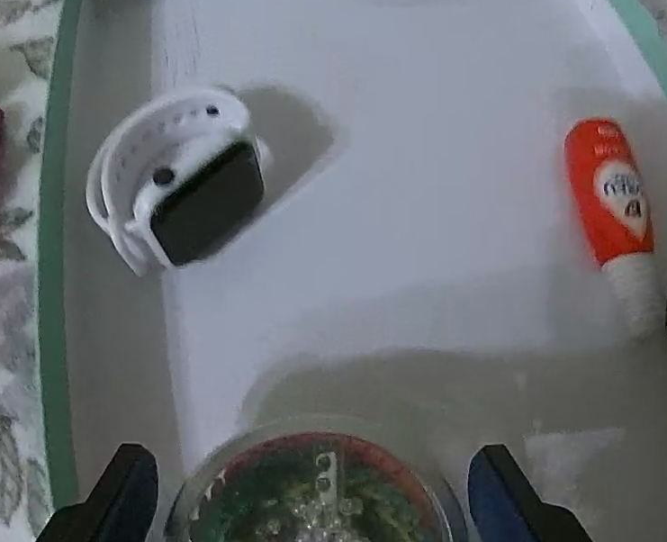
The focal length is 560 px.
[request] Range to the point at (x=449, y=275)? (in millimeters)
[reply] about 171 millimeters
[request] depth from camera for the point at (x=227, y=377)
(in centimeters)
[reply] about 15.5 centimeters
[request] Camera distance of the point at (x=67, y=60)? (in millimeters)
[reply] about 169 millimeters
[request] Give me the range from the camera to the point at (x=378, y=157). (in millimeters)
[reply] about 186 millimeters
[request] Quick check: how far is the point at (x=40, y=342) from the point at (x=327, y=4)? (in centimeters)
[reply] about 17.2 centimeters
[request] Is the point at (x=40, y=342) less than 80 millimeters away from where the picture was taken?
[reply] no
